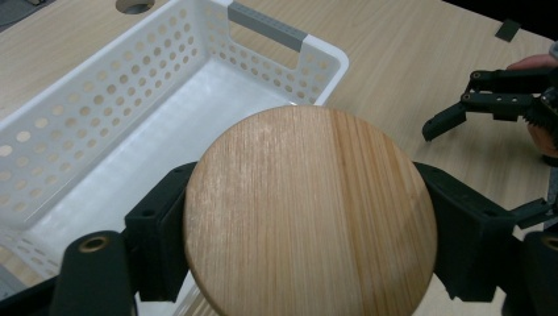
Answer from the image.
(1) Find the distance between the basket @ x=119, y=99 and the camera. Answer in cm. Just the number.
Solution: 25.3
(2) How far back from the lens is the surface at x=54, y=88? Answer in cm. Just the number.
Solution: 20.4
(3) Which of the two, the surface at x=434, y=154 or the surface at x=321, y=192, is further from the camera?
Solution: surface at x=434, y=154
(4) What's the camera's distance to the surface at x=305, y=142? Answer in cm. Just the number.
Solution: 7.4
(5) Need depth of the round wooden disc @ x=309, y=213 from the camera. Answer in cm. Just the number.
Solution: 6.6
